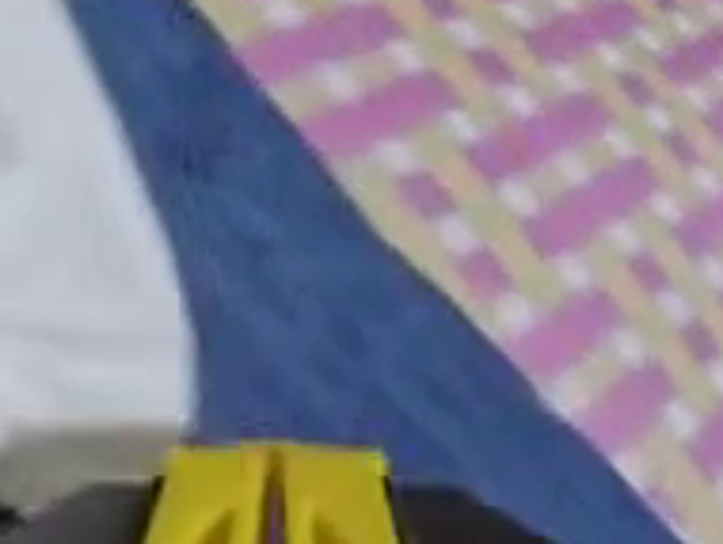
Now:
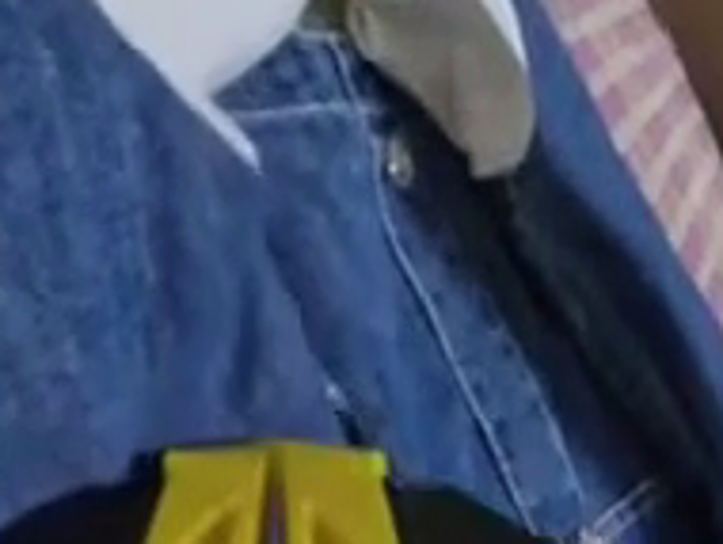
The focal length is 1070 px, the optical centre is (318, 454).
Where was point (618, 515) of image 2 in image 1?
out of view
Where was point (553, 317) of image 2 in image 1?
out of view
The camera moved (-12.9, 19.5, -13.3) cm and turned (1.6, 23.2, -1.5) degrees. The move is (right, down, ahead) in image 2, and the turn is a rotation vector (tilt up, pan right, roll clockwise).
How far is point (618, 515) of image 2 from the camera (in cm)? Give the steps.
Match in image 1: out of view, so can't triangulate
Depth ~ 34.6 cm
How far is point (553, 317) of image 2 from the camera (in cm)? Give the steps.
Match in image 1: out of view, so can't triangulate
Depth ~ 35.4 cm
